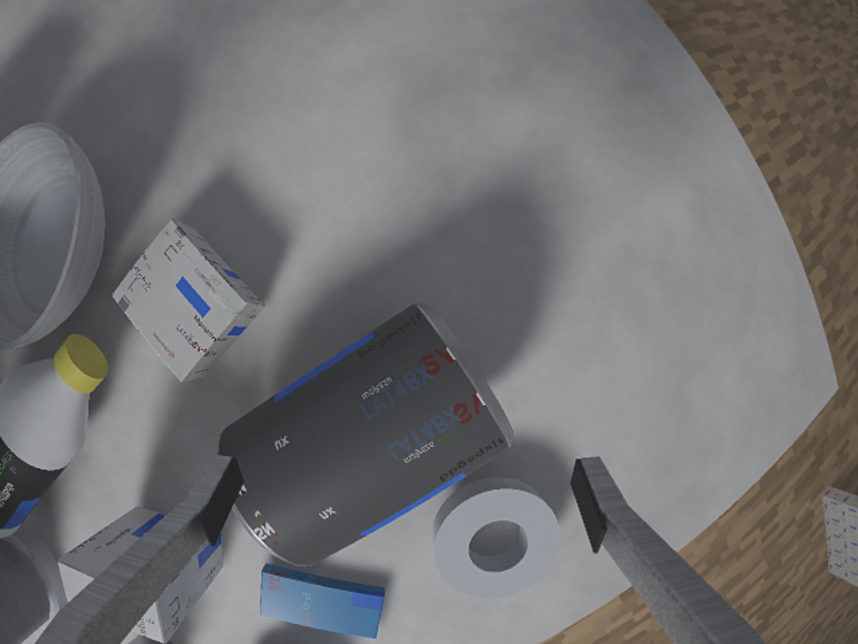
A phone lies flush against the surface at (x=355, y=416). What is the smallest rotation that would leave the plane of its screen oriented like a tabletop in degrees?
21
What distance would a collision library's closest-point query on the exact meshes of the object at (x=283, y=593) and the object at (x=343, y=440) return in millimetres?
41
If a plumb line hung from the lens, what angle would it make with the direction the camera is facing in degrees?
4
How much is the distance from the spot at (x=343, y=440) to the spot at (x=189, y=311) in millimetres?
105
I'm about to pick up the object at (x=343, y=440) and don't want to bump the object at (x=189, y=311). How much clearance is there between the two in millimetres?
34
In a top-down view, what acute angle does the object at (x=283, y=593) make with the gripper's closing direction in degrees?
11
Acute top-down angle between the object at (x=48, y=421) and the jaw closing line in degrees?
39
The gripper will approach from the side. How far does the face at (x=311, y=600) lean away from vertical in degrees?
90
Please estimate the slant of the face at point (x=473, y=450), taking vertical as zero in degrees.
54
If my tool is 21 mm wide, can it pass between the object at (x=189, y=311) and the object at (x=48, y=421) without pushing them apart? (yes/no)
Yes.
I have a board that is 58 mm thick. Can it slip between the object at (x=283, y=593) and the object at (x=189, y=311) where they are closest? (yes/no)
Yes.
